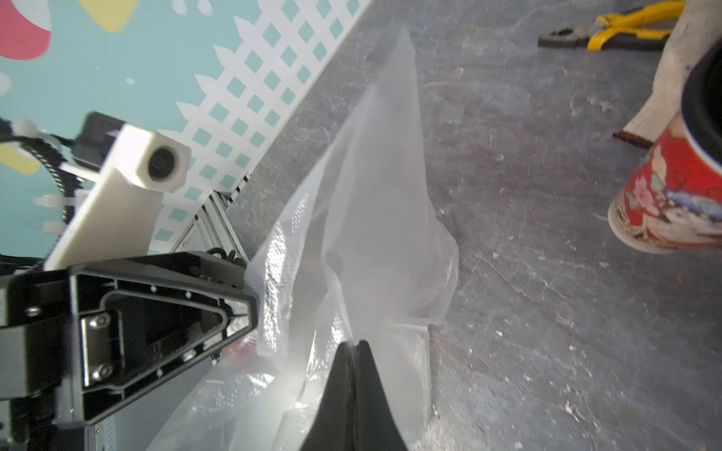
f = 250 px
(1) How far does the spot at pixel [237, 130] lie from the point of view of this shot? Round it. Don't use digits.
Solution: Twenty-two inches
(2) How far does the spot at pixel [580, 39] lie from the point of view of this shot? Round it. Don't use digits.
Solution: Twelve inches
(3) How far does the spot at pixel [91, 184] lie from the point of view of this shot? Round it. Don't use digits.
Solution: Six inches
(4) How far does the spot at pixel [544, 408] lie from the point of view of this shot? Round it. Don't use digits.
Solution: Nine inches
(5) How far does the spot at pixel [454, 160] lie from the point of view of this shot? Round it. Don't use digits.
Solution: Thirteen inches
